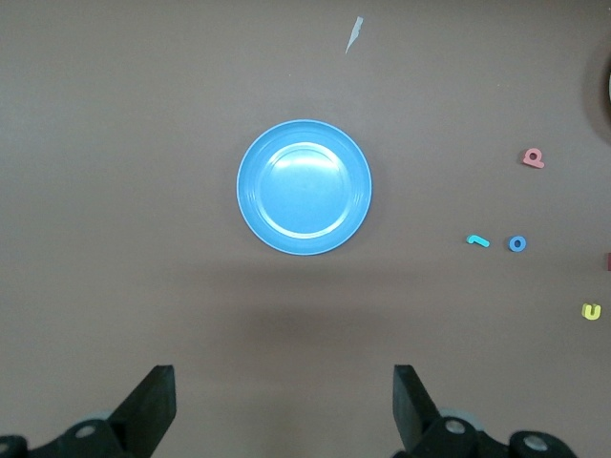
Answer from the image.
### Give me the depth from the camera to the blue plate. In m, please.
Around 0.56 meters

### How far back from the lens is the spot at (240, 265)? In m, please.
Around 0.58 meters

